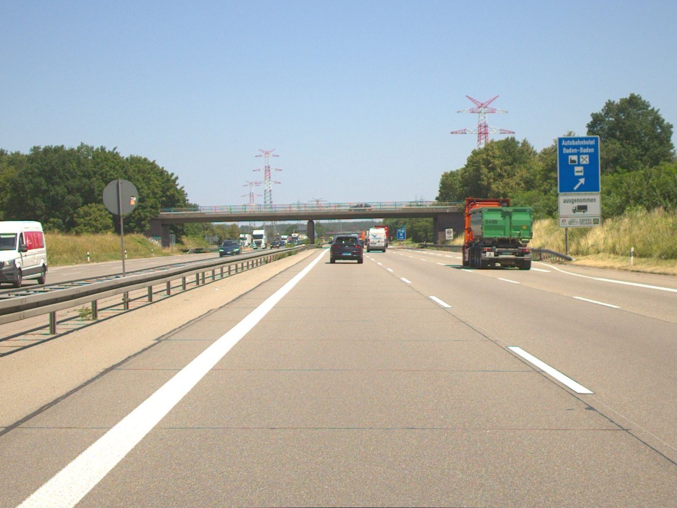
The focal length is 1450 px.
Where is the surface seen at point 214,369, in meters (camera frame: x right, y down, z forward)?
(-1.41, 1.31, 16.59)

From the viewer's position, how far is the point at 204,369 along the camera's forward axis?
16595 mm

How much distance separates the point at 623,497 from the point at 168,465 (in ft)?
9.82

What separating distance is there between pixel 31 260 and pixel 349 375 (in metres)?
41.3

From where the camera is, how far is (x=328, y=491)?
8.67 meters

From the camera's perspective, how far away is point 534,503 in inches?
328

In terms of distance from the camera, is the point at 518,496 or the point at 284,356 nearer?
the point at 518,496

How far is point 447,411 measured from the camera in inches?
501

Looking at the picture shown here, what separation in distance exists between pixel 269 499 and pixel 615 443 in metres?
3.36

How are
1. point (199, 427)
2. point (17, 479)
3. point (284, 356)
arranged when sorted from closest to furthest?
point (17, 479)
point (199, 427)
point (284, 356)

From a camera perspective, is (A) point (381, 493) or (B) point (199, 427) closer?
(A) point (381, 493)

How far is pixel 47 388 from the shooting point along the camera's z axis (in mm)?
14452

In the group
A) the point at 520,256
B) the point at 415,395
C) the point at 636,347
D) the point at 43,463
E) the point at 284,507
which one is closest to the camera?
the point at 284,507

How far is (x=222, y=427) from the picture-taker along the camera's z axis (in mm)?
11562

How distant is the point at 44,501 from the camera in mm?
8331

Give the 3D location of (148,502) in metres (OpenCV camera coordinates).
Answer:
(-1.09, 1.41, 8.32)

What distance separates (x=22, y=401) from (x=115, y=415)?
4.68ft

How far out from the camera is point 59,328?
24.4 m

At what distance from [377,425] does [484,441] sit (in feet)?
3.84

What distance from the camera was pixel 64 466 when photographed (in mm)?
9633

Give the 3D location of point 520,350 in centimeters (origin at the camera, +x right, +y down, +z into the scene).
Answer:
(245, 129, 1955)

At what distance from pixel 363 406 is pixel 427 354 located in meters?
5.87

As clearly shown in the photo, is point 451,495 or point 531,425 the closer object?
point 451,495
